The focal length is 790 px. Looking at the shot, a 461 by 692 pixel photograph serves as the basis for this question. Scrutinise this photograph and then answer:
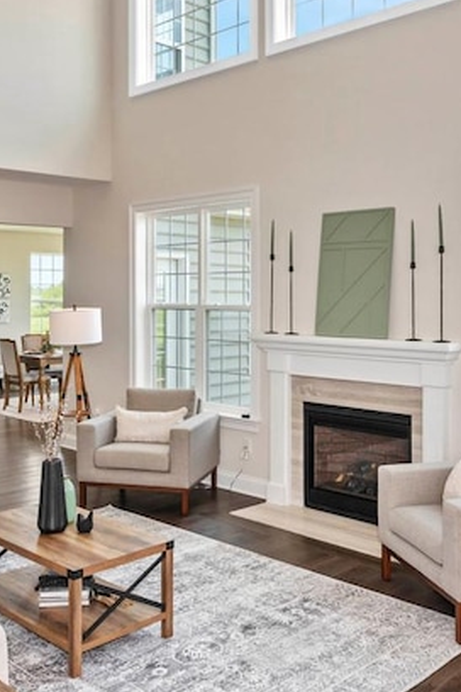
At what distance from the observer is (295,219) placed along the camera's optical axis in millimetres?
5988

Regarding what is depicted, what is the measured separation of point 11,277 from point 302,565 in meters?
9.65

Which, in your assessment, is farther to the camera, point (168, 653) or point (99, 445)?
point (99, 445)

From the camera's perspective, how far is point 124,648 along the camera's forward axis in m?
3.71

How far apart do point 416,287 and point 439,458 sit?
3.62 ft

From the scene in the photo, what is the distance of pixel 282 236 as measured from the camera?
6.09 meters

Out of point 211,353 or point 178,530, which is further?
point 211,353

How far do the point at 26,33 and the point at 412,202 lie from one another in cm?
397

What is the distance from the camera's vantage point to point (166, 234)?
7.39 meters

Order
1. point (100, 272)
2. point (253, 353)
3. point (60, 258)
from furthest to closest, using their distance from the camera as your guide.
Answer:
point (60, 258) → point (100, 272) → point (253, 353)

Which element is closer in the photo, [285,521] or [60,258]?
[285,521]

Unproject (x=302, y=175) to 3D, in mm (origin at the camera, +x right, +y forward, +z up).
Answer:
(547, 5912, 1306)

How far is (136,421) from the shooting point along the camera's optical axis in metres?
6.09

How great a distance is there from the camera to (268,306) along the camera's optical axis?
6.25 m

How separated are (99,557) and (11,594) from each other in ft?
2.22

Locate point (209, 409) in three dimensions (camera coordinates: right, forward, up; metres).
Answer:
(-0.18, 6.95, -0.52)

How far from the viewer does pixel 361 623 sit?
3992mm

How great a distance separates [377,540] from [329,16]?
12.5 feet

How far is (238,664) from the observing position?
11.7 feet

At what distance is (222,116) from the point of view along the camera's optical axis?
652cm

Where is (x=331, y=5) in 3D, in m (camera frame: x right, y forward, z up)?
(0.77, 5.83, 2.61)

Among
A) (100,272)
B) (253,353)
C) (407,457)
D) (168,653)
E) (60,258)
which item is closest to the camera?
(168,653)

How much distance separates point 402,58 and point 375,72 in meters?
0.23
